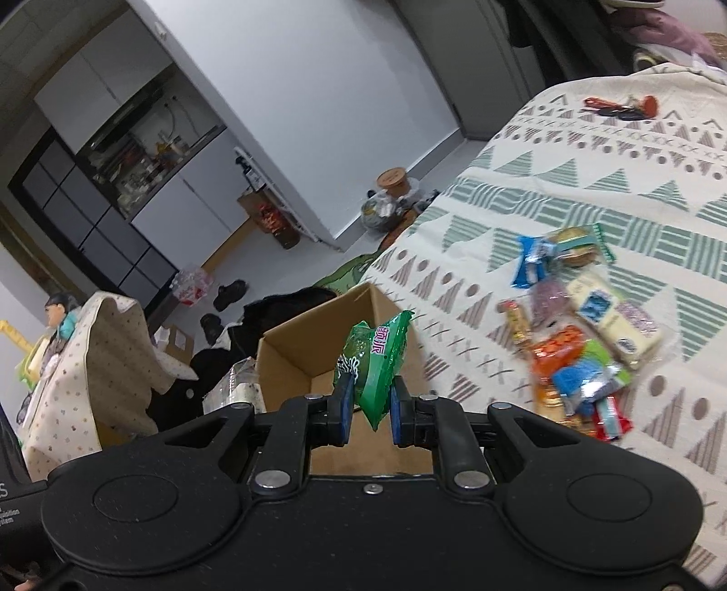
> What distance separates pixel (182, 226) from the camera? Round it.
Around 7 ft.
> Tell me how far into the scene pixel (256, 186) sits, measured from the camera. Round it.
Around 5 ft.
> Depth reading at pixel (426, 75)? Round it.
Around 5 ft.
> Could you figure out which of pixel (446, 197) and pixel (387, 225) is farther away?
Pixel (387, 225).
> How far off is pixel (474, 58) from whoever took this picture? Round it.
Around 4 ft.
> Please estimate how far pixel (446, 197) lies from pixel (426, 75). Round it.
Around 4 ft.
